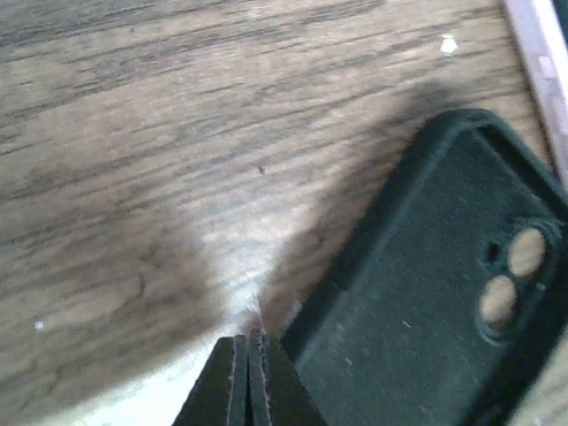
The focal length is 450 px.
[request] Would the pink case at pixel <529, 1> be cut away before the middle if you cropped the photo bit by bit from its right side?
[reply] yes
[request] Which direction, left or right, would you tug the black phone case at pixel <400, 364> to get it farther from the middle of the image?
[reply] right
[request] In standard image coordinates, is the x value of the pink case at pixel <529, 1> greater than half the image width?
[reply] yes
